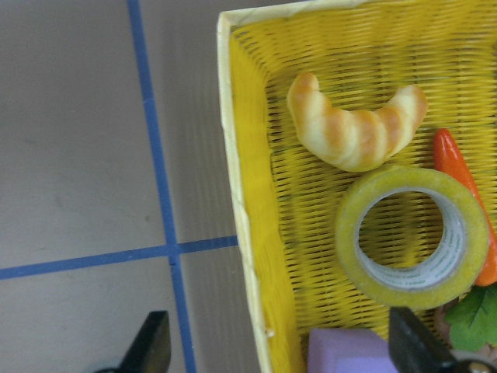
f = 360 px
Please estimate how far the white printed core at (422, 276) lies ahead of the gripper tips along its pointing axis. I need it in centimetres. 13.3
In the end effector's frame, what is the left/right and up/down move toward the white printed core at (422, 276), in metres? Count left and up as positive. [-0.129, -0.031]
